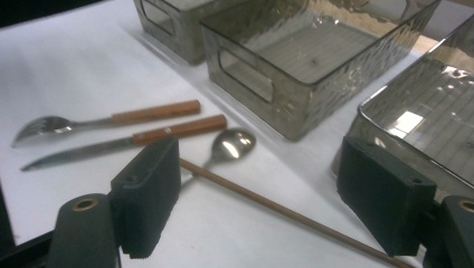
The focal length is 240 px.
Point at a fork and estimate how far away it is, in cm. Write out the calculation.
Position in the image: (101, 121)
Endpoints: (18, 133), (197, 101)
Apparent size = √((197 − 18)² + (133 − 101)²) = 182 px
Actual size ≈ 19.1 cm
Depth = focal length × actual size / apparent size = 240 × 19.1 / 182 = 25.2 cm
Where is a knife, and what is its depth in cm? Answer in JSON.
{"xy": [129, 143], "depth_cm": 24.7}
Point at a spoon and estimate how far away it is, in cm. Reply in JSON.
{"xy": [233, 144], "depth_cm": 25.0}
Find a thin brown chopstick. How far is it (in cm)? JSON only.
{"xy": [291, 213], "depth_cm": 20.0}
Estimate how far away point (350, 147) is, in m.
0.089
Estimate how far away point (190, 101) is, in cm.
27.9
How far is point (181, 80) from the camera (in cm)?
31.9
